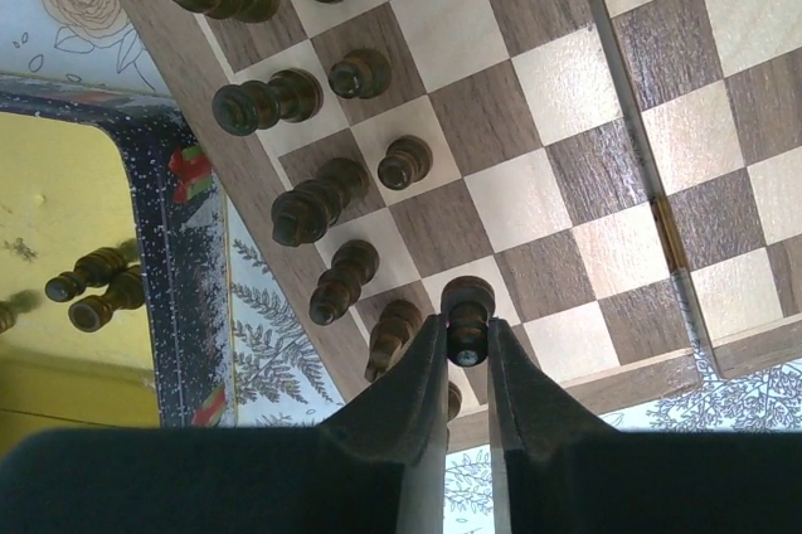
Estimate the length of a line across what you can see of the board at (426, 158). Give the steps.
True size ≈ 14.2 cm
Opposite edges: (246, 222), (619, 91)
Size in pixels = √((619 - 246)² + (222 - 91)²) = 395 px
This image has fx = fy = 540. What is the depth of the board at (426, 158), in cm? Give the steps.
Depth = focal length × true size / size in pixels = 540 × 14.2 / 395 = 19.4 cm
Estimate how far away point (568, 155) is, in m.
0.18
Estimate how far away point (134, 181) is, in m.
0.17
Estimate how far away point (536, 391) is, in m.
0.09
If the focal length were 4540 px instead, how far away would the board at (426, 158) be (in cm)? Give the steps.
Depth = focal length × true size / size in pixels = 4540 × 14.2 / 395 = 163.2 cm
